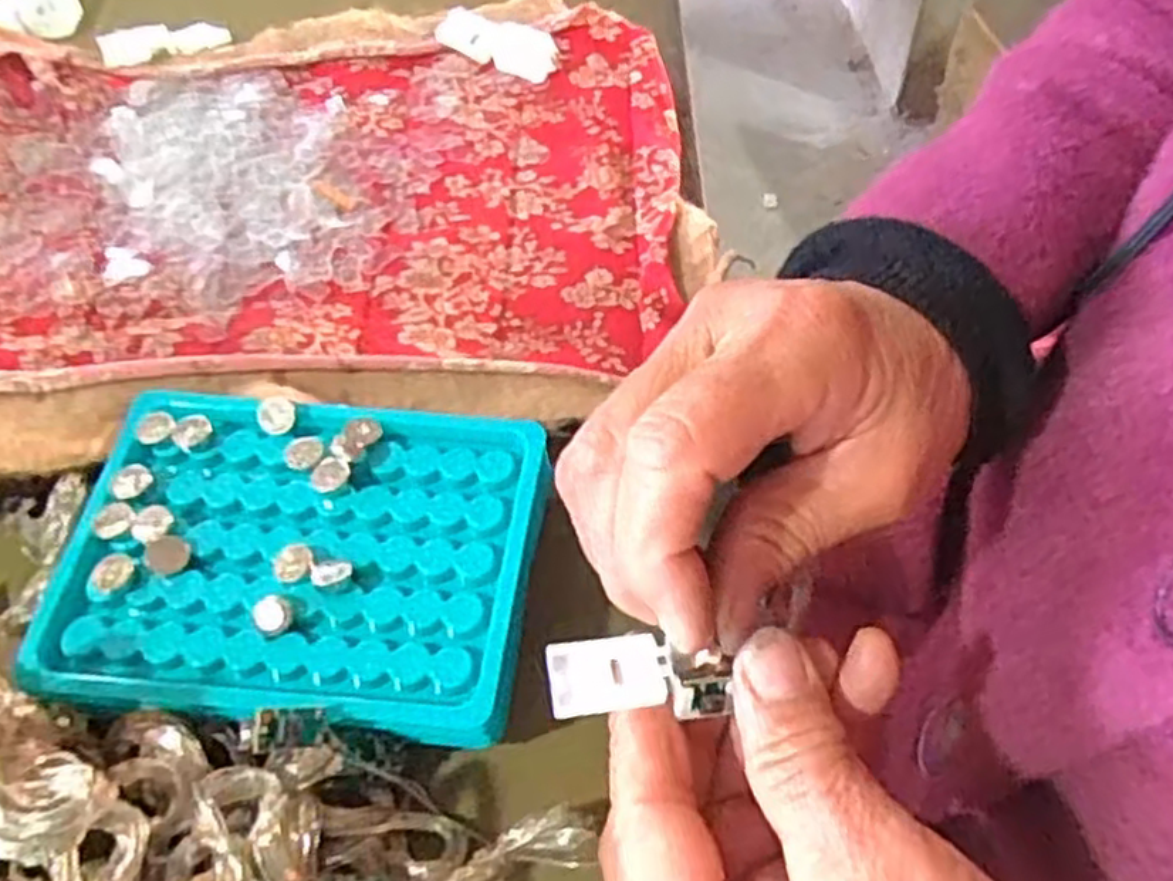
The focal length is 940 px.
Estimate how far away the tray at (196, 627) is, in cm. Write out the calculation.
Opposite edges: (68, 534), (529, 587)
Real size ≈ 14.0 cm
Apparent size = √((529 − 68)² + (587 − 534)²) = 464 px
Depth = focal length × real size / apparent size = 940 × 14.0 / 464 = 28.4 cm
